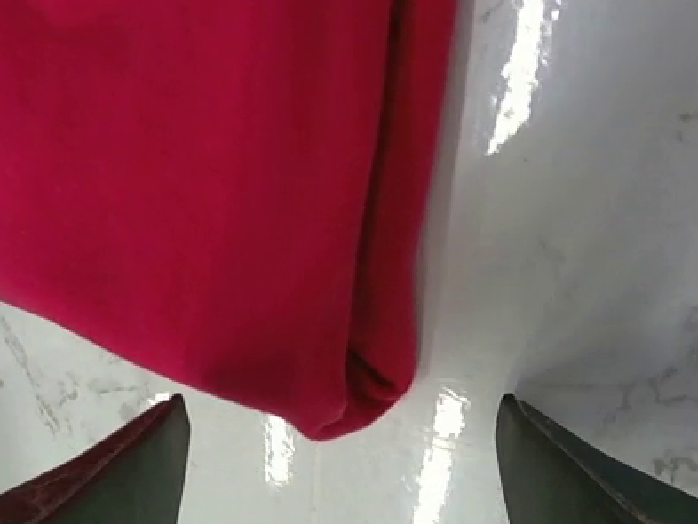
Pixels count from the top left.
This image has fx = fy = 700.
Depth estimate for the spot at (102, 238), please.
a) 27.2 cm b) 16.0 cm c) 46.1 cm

b) 16.0 cm

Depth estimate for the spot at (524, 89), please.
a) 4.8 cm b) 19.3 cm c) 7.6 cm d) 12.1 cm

d) 12.1 cm

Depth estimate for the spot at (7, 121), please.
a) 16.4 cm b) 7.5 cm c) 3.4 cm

a) 16.4 cm

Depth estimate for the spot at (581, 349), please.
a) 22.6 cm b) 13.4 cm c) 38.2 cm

b) 13.4 cm

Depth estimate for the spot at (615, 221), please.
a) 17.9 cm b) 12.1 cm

b) 12.1 cm

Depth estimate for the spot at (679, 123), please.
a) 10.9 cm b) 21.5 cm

a) 10.9 cm

